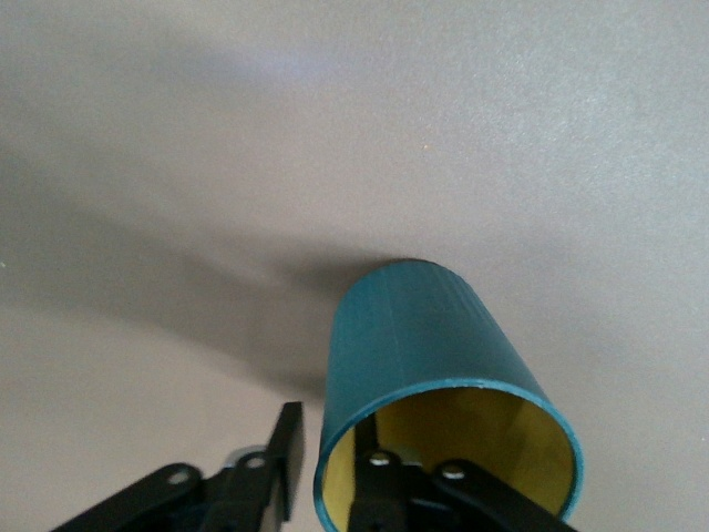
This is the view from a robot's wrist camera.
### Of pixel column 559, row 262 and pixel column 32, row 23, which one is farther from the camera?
pixel column 559, row 262

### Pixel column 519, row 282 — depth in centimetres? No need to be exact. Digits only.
20

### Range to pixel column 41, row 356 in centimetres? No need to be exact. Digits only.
22

